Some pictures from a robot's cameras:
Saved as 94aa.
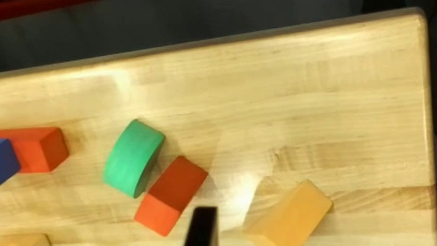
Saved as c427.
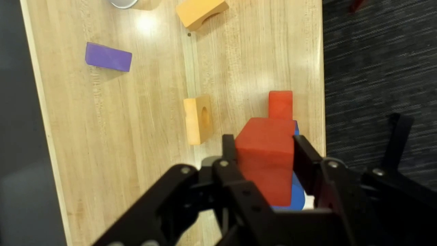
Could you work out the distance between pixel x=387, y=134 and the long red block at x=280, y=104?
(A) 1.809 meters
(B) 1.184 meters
B
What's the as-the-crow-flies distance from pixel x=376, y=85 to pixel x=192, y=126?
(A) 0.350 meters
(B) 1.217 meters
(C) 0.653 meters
B
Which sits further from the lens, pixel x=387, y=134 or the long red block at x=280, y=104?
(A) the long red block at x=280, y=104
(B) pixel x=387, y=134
B
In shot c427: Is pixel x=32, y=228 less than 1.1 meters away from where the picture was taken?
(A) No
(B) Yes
A
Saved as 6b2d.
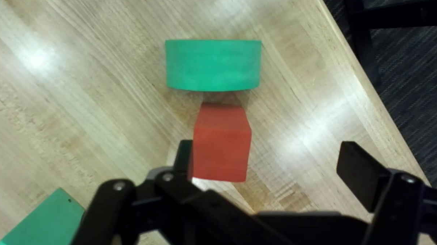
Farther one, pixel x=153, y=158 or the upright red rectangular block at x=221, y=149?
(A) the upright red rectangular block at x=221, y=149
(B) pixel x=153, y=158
B
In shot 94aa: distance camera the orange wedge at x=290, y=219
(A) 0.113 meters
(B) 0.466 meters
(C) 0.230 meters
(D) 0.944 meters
B
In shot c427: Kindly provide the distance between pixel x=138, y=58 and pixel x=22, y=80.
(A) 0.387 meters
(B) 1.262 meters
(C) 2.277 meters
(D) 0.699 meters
C
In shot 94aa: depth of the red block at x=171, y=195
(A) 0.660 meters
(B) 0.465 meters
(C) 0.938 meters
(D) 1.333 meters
B
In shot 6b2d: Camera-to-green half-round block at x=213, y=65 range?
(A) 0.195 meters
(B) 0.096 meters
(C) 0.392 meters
A
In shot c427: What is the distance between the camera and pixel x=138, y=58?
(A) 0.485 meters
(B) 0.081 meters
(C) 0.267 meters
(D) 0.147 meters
A
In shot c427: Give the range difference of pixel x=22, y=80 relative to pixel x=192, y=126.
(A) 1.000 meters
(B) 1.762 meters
B
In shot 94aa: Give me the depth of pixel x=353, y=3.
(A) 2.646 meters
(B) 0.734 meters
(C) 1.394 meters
C
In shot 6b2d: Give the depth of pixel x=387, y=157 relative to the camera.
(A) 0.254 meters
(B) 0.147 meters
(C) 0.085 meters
A
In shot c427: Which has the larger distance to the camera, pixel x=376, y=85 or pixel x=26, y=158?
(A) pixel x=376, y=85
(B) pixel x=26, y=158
B
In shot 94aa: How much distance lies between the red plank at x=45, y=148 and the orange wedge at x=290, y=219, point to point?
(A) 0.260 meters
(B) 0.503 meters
A
